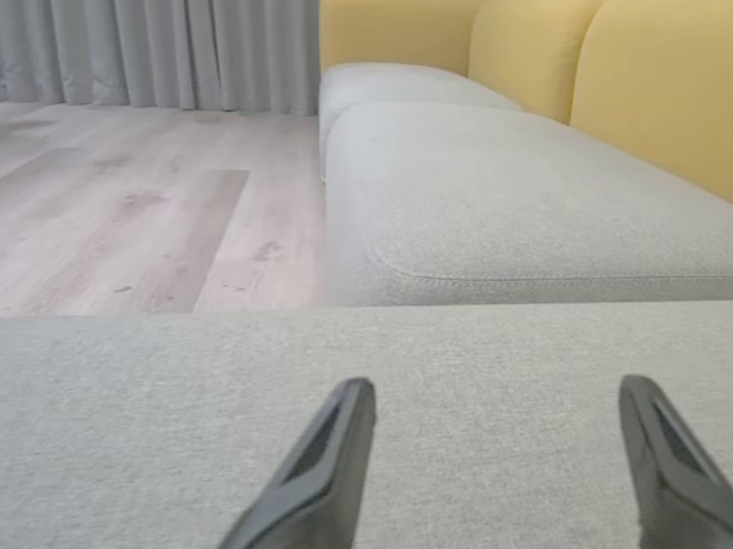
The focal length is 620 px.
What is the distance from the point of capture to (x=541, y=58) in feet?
5.821

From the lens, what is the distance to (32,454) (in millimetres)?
261

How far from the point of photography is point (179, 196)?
2.046m

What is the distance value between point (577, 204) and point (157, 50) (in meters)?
3.318

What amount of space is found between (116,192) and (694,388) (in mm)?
1998

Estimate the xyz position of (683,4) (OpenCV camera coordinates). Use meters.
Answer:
(0.576, -0.502, 1.093)

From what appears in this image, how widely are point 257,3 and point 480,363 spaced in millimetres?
3556

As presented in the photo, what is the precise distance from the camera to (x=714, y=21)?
0.974 m

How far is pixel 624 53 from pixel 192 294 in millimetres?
1040

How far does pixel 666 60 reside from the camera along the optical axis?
1.110m

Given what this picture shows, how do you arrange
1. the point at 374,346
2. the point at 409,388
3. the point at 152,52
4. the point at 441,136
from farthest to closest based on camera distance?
the point at 152,52
the point at 441,136
the point at 374,346
the point at 409,388

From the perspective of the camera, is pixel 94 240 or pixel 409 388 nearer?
pixel 409 388

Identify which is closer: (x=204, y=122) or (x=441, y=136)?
(x=441, y=136)

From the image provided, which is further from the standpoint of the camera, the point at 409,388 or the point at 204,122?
the point at 204,122

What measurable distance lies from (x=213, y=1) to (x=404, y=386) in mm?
3592

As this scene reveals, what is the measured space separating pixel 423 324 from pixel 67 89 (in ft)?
12.115

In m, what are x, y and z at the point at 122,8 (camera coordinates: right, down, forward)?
(-1.178, -1.305, 3.474)

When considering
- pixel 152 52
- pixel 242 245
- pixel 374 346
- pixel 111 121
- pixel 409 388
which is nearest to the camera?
pixel 409 388

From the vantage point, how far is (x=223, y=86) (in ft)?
11.933

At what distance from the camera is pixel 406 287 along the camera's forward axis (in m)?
0.571

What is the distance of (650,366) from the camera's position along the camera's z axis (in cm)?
30.6

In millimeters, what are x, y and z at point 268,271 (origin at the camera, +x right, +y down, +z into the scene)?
(-215, -2, 1467)

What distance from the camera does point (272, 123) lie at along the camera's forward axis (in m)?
3.369
